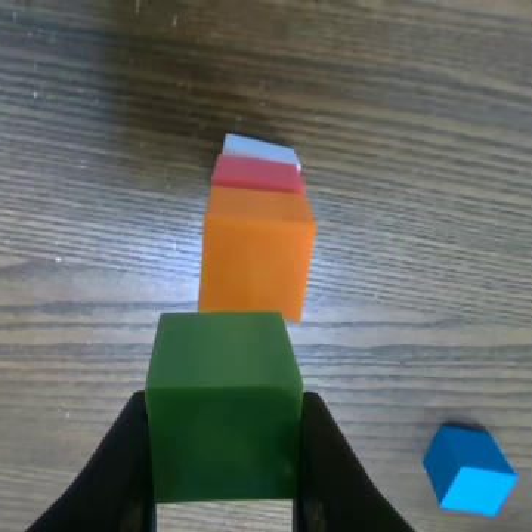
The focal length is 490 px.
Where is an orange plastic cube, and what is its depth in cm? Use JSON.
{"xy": [257, 259], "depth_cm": 11.9}
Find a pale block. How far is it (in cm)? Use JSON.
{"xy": [262, 148], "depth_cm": 17.1}
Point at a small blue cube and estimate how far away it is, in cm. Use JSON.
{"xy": [469, 467], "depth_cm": 20.8}
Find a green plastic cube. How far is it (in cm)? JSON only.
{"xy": [223, 387], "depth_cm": 8.2}
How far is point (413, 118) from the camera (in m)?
0.174
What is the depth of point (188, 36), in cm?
16.6
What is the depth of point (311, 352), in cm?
21.6
